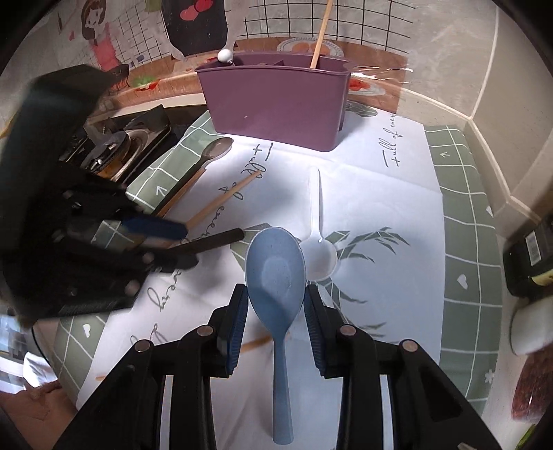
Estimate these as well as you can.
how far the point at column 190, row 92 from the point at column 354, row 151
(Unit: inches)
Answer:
16.3 in
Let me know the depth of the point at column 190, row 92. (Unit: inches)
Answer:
15.6 in
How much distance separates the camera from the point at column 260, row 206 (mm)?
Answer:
209 mm
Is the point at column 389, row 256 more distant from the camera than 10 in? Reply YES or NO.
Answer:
NO
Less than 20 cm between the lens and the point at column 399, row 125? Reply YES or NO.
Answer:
NO
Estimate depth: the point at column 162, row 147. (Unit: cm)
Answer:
28.0 cm
